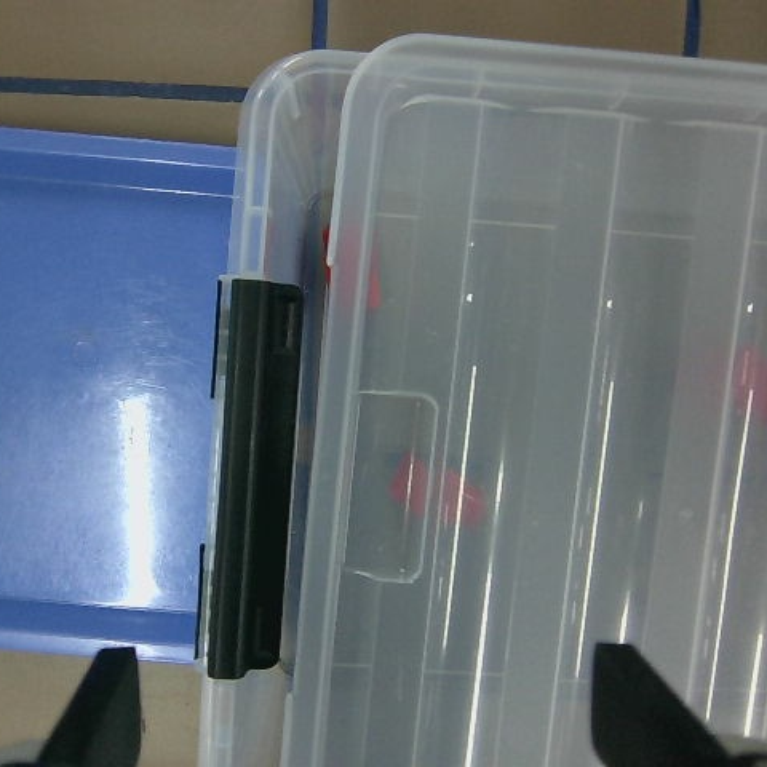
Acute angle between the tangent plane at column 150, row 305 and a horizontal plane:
0°
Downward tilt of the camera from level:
84°
